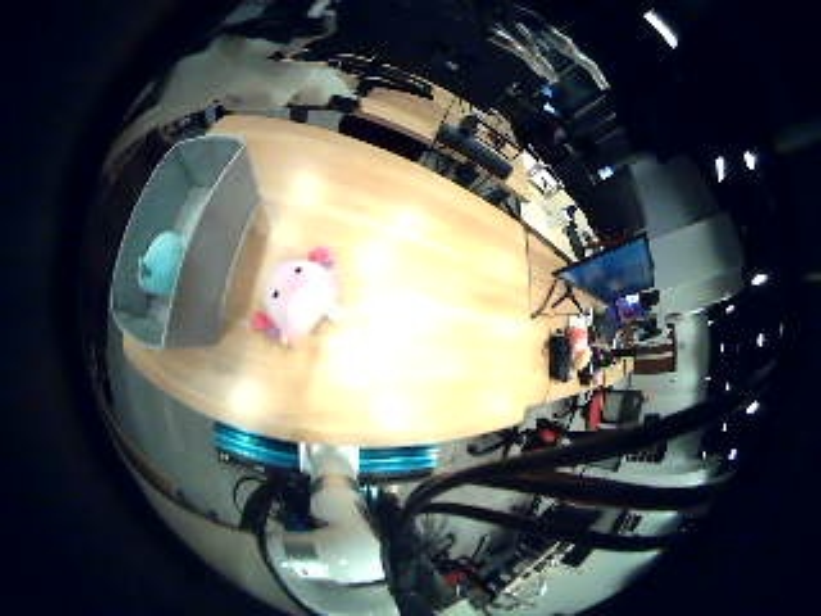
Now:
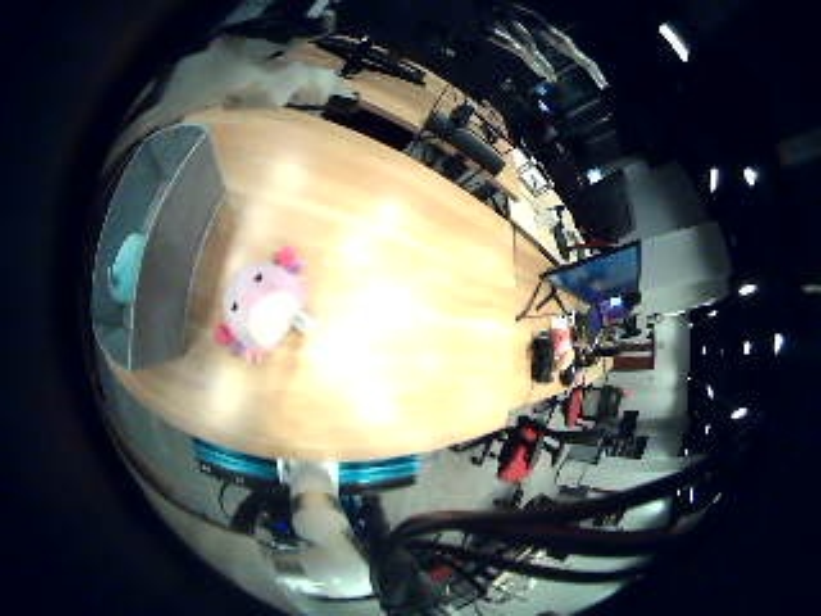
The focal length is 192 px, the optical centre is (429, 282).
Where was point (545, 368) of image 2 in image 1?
[562, 365]
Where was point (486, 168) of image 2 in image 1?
[495, 173]
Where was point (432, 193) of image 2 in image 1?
[446, 199]
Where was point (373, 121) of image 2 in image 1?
[388, 135]
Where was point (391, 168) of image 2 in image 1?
[407, 177]
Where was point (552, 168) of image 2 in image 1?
[562, 169]
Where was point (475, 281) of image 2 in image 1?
[490, 278]
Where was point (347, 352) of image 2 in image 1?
[373, 342]
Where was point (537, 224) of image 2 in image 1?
[549, 224]
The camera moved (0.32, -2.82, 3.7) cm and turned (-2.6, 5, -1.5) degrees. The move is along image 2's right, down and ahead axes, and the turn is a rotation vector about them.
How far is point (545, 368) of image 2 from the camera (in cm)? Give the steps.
Same point in image 1: (562, 365)
Lens distortion: too large to triangulate
Depth by eye ≈ 66.0 cm
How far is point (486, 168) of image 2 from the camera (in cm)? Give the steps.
Same point in image 1: (495, 173)
Lens distortion: too large to triangulate
Depth by eye ≈ 55.7 cm
